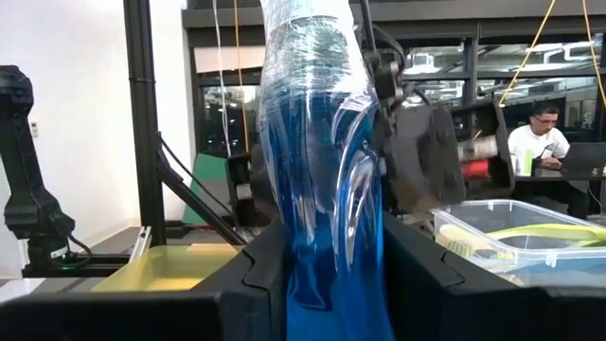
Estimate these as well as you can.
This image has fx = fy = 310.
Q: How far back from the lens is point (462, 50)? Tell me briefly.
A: I'd say 2.87 metres.
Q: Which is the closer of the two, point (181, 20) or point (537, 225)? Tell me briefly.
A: Closer: point (537, 225)
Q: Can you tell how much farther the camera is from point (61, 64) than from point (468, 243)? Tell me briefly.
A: Roughly 1.52 metres.
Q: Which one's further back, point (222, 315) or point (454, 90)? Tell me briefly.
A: Probably point (454, 90).
